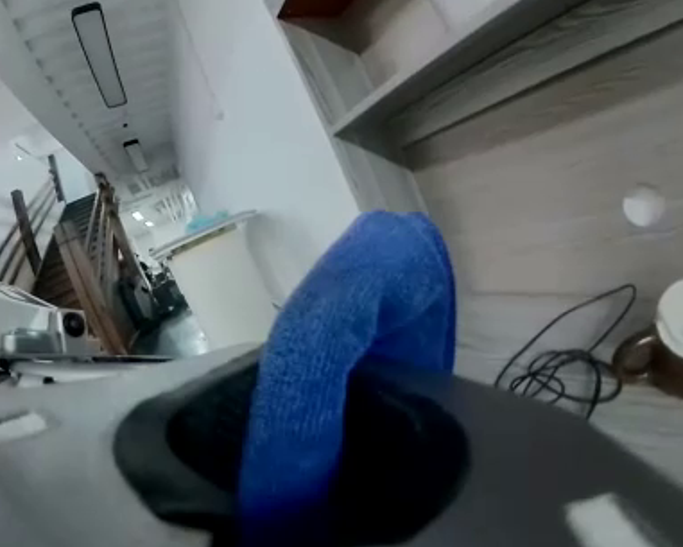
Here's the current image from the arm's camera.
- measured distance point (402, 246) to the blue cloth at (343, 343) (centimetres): 4
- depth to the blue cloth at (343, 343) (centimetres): 8
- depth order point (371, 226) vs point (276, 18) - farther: point (276, 18)
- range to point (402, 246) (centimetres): 9
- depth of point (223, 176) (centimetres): 161
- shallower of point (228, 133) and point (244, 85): point (244, 85)
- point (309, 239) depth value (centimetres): 103
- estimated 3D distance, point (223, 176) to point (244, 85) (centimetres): 90
